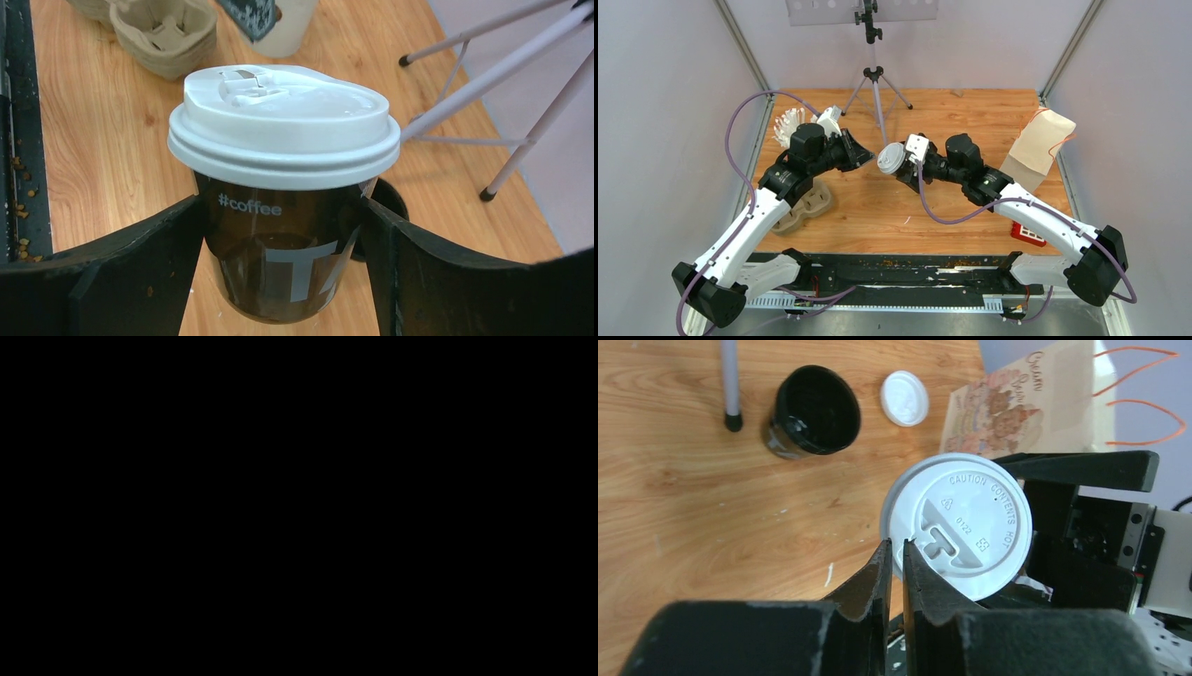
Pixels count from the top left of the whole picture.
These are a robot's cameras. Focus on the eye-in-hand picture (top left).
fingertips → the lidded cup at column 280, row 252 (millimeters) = 39
